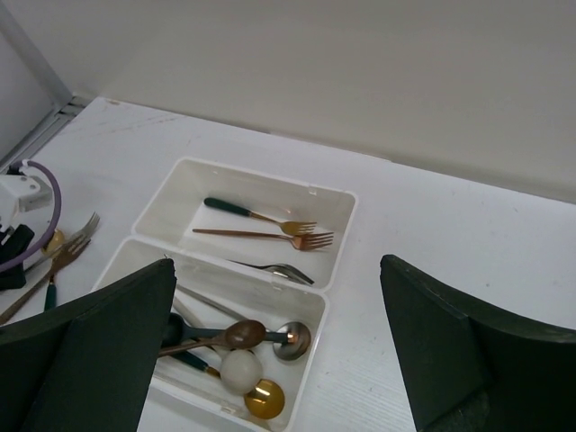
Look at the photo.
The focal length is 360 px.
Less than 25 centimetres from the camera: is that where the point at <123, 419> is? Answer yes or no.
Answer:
Yes.
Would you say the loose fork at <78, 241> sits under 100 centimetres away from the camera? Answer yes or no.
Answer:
Yes.
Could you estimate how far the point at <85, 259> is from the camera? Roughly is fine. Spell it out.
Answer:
Fifty-four centimetres.
